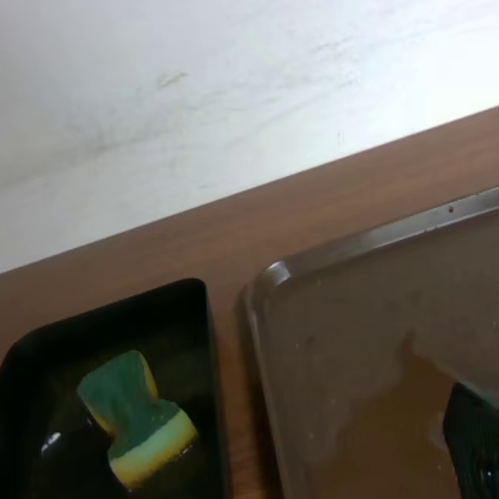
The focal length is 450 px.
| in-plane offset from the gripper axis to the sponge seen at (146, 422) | left by 5.3 centimetres and down by 15.4 centimetres |
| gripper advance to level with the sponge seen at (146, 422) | 14.0 centimetres |
